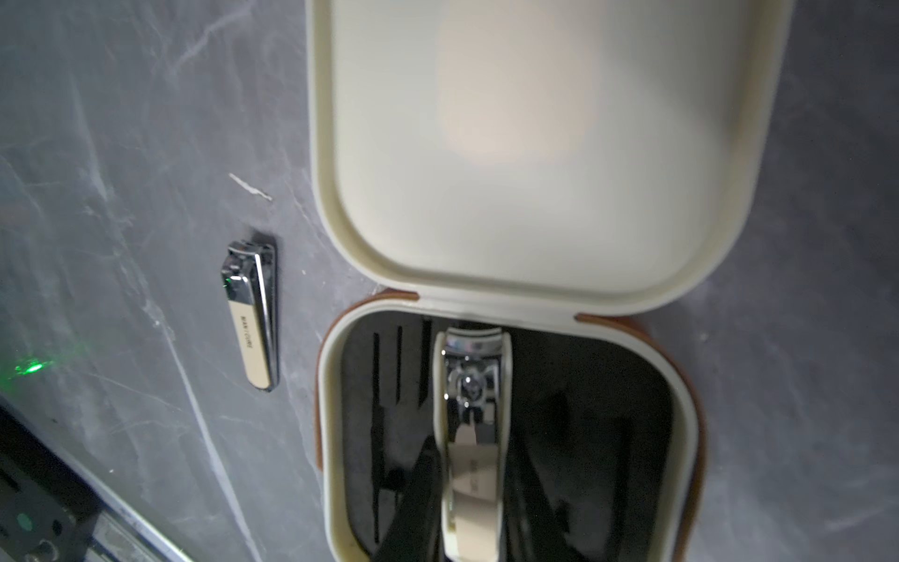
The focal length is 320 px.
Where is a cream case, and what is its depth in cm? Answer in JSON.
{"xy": [538, 141], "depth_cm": 8.1}
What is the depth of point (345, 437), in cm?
11.0
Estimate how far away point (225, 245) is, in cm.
12.0
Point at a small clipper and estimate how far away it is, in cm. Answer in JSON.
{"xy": [248, 268], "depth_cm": 10.9}
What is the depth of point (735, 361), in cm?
9.0
